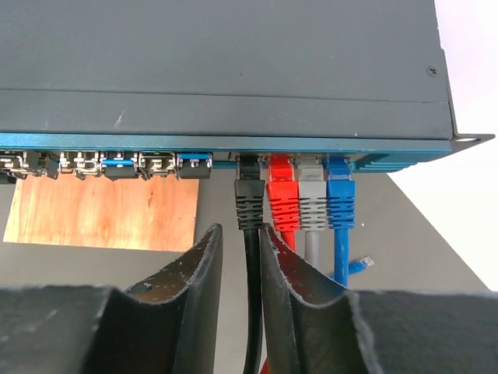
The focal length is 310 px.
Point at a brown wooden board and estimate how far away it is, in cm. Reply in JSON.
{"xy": [96, 212], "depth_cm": 37.8}
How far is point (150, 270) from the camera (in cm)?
38.2
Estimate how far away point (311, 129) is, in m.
0.121
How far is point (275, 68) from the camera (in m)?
0.123
